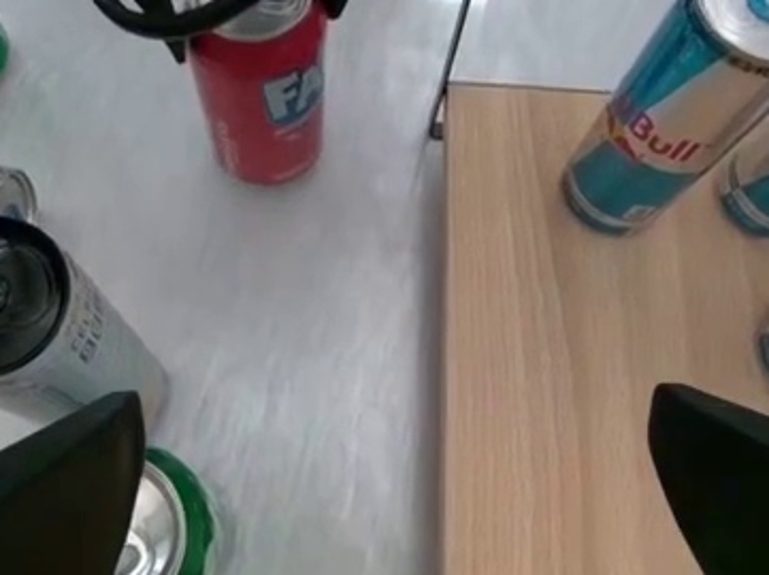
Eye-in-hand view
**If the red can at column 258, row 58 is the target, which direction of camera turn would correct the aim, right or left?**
left

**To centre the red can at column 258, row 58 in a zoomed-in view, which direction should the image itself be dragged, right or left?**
right

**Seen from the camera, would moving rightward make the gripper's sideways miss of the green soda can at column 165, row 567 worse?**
yes

